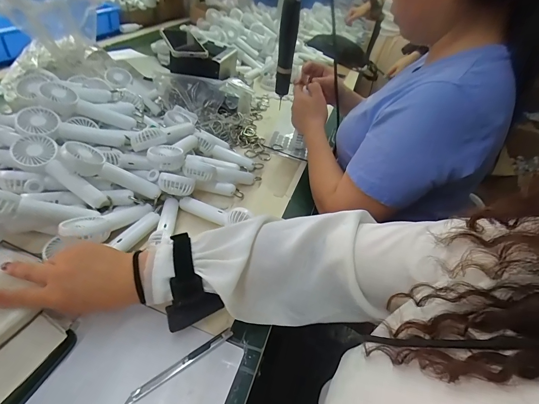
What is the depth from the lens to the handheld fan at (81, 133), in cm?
49.6
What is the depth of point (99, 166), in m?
0.453
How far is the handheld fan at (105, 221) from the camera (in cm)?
43.4
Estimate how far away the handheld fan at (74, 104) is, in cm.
51.6
